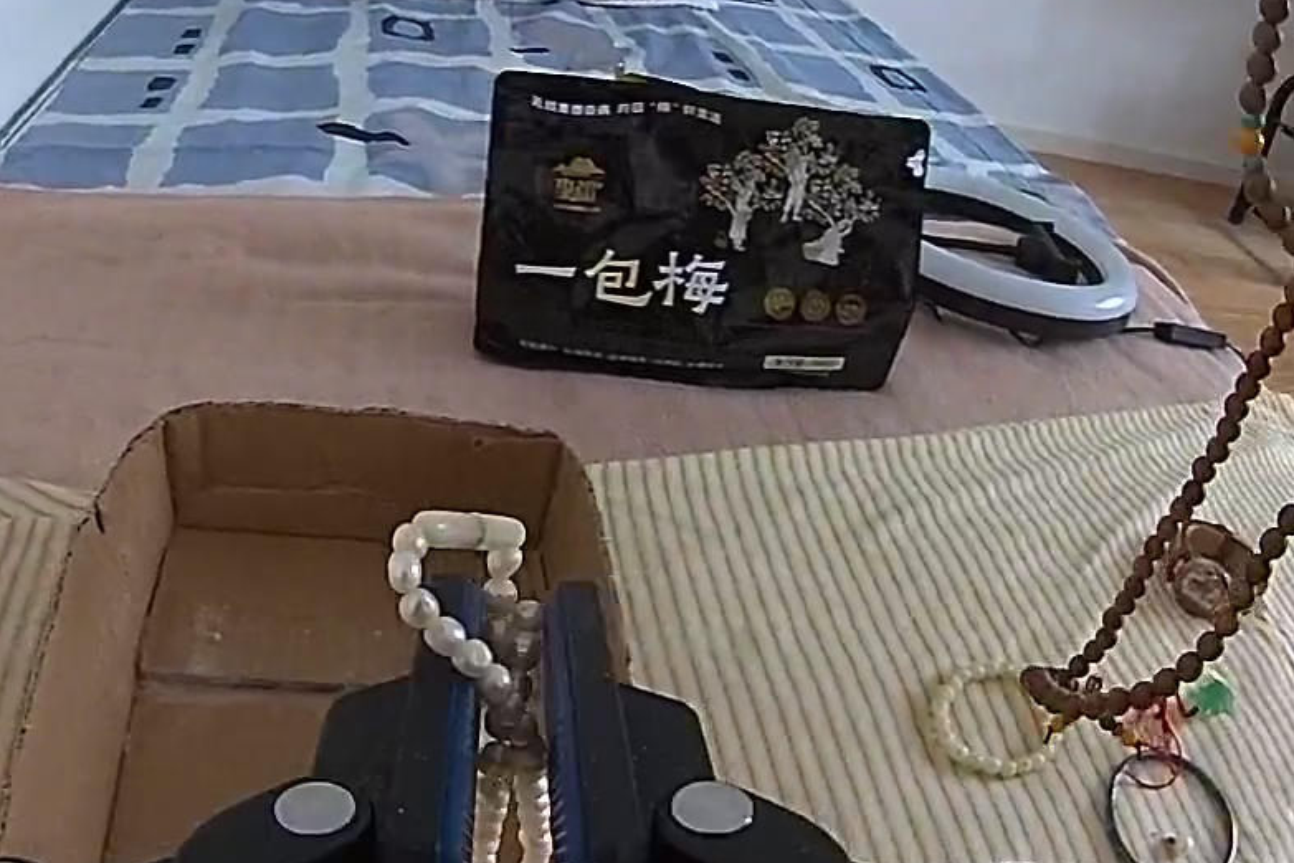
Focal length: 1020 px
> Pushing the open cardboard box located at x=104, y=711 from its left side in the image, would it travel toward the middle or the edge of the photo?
the middle
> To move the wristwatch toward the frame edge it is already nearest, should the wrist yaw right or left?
left
